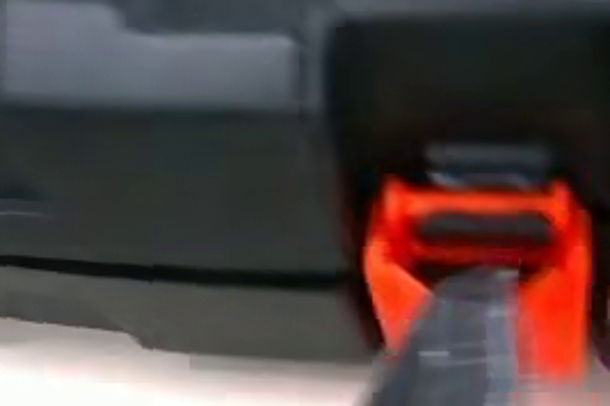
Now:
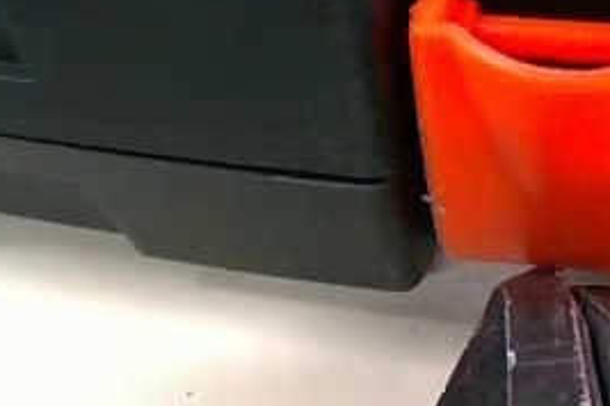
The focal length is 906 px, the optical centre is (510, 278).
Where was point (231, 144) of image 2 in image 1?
[217, 254]
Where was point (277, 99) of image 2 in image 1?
[253, 217]
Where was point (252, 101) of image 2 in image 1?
[232, 220]
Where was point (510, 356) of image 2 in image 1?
moved
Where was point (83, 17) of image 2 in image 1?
[94, 164]
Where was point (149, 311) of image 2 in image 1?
[147, 397]
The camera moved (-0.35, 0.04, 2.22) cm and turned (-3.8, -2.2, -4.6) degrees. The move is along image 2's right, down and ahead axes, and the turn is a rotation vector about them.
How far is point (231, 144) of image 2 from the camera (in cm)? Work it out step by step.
Match in image 1: (217, 254)
Lens distortion: small
Without the rotation = (217, 254) rotated by (3.8, 2.2, 4.6) degrees = (259, 172)
Disparity in x = 259 - 231 = 28 px
Pixels from centre = 259 - 510 = -251 px
Depth = (focal length * move right - pixels from centre * move ahead) / disparity = (906 * (-0.35) - (-251) * 2.22) / 28 = (-317.1 - (-557.22)) / 28 = 240.12 / 28 = 8.6 cm
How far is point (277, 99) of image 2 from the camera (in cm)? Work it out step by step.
Match in image 1: (253, 217)
Lens distortion: small
Without the rotation = (253, 217) rotated by (3.8, 2.2, 4.6) degrees = (297, 138)
Disparity in y = 138 - 99 = 39 px
Pixels from centre = 138 - 278 = -140 px
Depth = (focal length * move down - pixels from centre * move ahead) / disparity = (906 * 0.04 - (-140) * 2.22) / 39 = (36.24 - (-310.8)) / 39 = 347.04 / 39 = 8.9 cm
